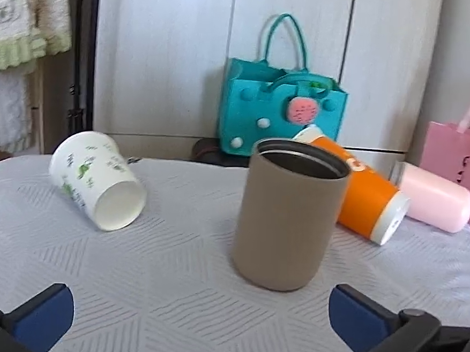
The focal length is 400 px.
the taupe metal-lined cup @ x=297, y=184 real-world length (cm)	11.8
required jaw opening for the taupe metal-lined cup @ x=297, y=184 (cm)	7.1
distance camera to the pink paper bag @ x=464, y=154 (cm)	91.9
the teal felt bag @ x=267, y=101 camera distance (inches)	35.4
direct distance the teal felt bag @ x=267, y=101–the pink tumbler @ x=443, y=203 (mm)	550
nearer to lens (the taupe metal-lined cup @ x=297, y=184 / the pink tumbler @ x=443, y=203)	taupe metal-lined cup
